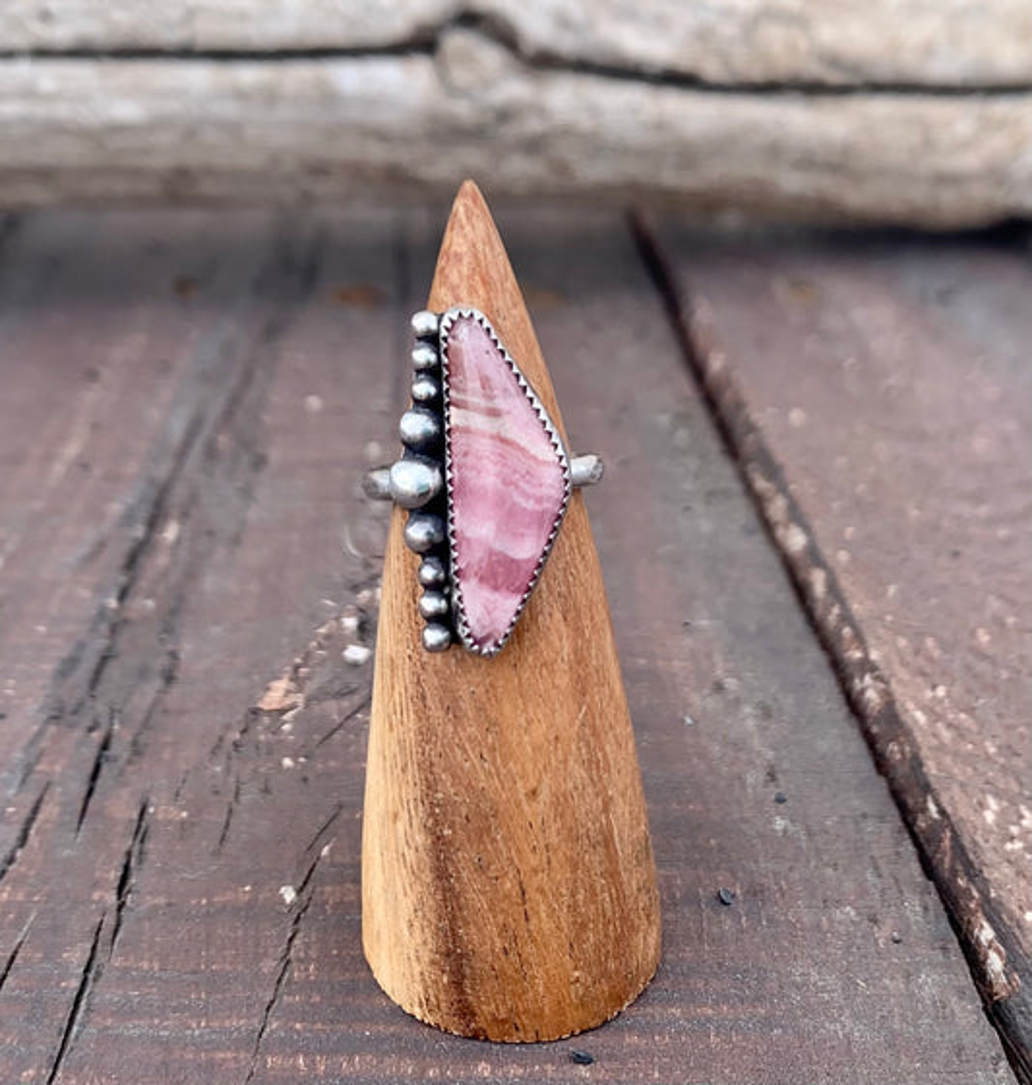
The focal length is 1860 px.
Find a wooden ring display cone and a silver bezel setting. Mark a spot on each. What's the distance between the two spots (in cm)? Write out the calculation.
Wooden ring display cone: at (508, 770), depth ≈ 16.2 cm
Silver bezel setting: at (450, 477), depth ≈ 15.7 cm
Difference across the image ≈ 2.6 cm
Depth difference = 16.2 − 15.7 = 0.5 cm
Straight-line distance = √(difference across the image² + depth difference²) = √(2.6² + 0.5²) = 2.6 cm
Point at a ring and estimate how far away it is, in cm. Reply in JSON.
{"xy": [477, 481], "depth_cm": 15.7}
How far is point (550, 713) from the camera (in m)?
0.163
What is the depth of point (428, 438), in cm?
15.7
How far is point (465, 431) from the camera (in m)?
0.157
